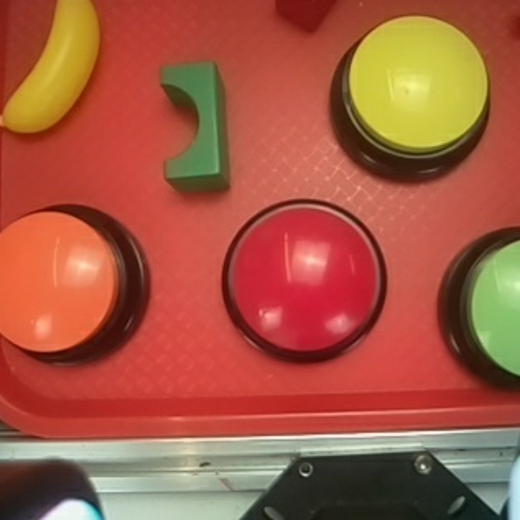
Input: With only leftward moves allowed in the camera's view, which of the yellow button @ 418,84 or the yellow banana should be moved to close the gap between them?
Output: the yellow button
Input: Trimming one side off the image so that the yellow banana is cut out, which side goes, the right or left?
Output: left
Input: If you sort the yellow button @ 418,84 and the orange button @ 53,280 by x ascending, which is at index 0, the yellow button @ 418,84 or the orange button @ 53,280?
Output: the orange button
